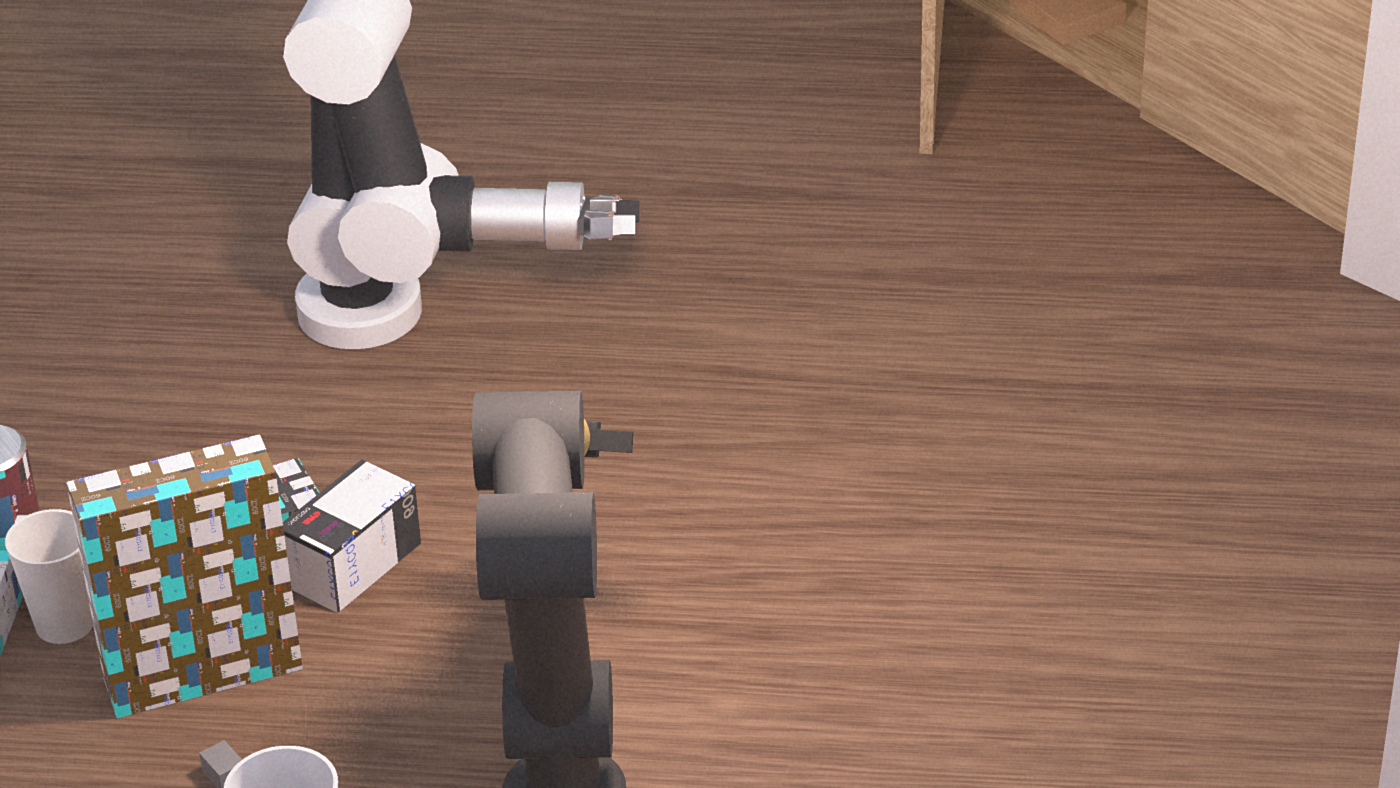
Figure out whether the spot at pixel x=346, y=283 or the block at x=218, y=762 is nearer the camera.
the block at x=218, y=762

Depth reading at the spot at pixel x=1175, y=270, in m?
about 3.38 meters

Need depth of the spot at pixel x=163, y=634 from the camera. Give it in m.
about 2.86 meters

I'd like the distance from the camera to the cup at x=51, y=574. Give it in m.
about 2.91 meters

Determine whether the box at x=186, y=574 is located at a distance greater than 2.1 meters from the camera.
yes

Determine the distance from the cup at x=51, y=574 to the block at x=218, y=762. Give it in m.
about 0.25 meters

I want to know how far the spot at pixel x=1374, y=52 is from the camera. Give it in m.
about 3.19 meters

